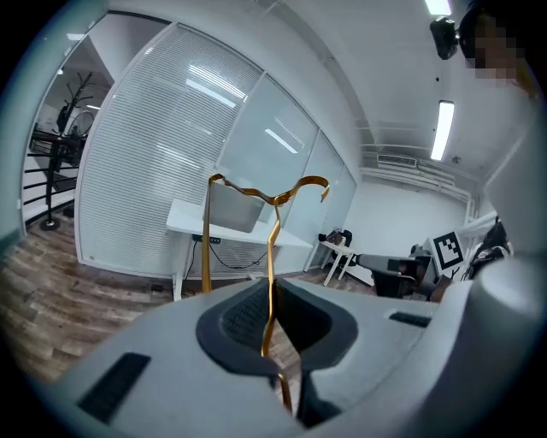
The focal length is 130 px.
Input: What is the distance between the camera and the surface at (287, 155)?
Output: 146 centimeters
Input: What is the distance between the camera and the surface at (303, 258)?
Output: 237 centimeters
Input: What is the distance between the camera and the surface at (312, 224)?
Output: 220 centimeters
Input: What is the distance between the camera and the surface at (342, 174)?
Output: 243 centimeters
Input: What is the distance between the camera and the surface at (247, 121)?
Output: 106 centimeters
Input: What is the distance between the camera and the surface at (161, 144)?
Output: 72 centimeters
